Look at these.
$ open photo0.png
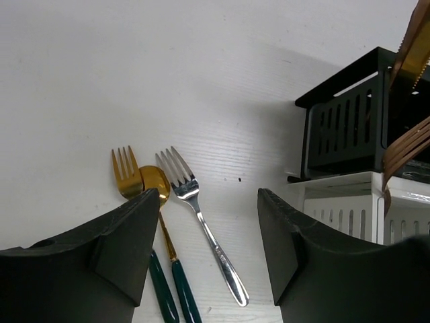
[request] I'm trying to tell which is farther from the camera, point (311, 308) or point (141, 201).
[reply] point (141, 201)
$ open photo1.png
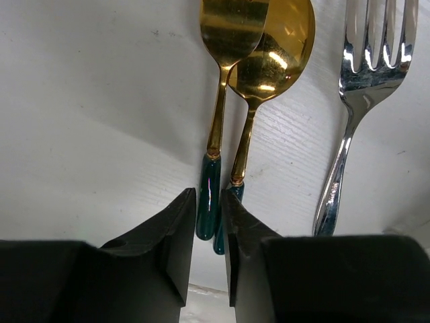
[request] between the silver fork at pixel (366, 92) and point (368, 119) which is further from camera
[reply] point (368, 119)
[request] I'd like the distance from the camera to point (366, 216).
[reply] around 18.9 cm
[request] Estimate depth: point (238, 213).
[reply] around 10.2 cm
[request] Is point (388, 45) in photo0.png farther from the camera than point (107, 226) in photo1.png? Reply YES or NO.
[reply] YES
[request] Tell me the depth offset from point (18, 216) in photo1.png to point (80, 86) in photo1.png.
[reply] around -6.8 cm
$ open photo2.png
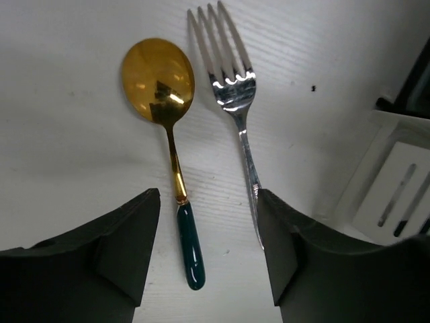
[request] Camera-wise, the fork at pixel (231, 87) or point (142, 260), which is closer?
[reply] point (142, 260)
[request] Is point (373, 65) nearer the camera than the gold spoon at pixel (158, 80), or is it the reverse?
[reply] the gold spoon at pixel (158, 80)
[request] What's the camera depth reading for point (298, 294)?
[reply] around 7.3 cm
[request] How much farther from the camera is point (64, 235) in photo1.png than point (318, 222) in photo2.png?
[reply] 11.5 cm
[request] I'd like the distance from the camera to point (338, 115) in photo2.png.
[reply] around 20.1 cm
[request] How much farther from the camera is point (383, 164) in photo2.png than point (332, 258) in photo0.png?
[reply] 15.6 cm
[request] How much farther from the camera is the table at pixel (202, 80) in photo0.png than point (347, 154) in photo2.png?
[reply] 9.0 cm
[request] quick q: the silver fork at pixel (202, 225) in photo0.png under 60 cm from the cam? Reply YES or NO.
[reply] YES
